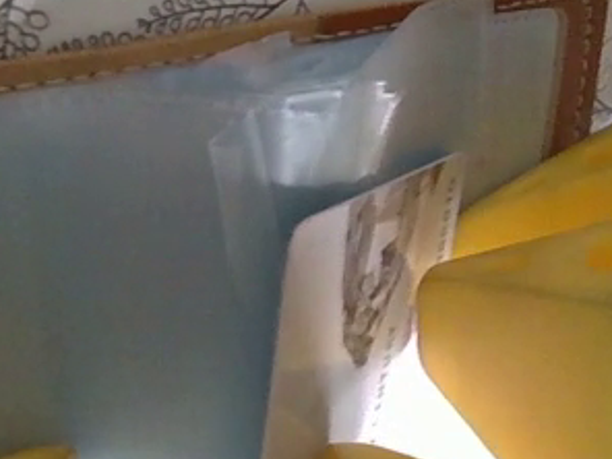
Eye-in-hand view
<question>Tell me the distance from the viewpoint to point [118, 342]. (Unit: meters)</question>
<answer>I'd say 0.088 m.</answer>
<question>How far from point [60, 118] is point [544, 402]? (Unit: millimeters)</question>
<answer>59 mm or so.</answer>
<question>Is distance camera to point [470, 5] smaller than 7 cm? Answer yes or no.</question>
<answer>no</answer>
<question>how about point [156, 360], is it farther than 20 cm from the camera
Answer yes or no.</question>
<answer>no</answer>
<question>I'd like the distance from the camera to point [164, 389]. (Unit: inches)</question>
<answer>Estimated at 3.6 in.</answer>
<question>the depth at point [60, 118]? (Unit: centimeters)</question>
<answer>Estimated at 7.7 cm.</answer>
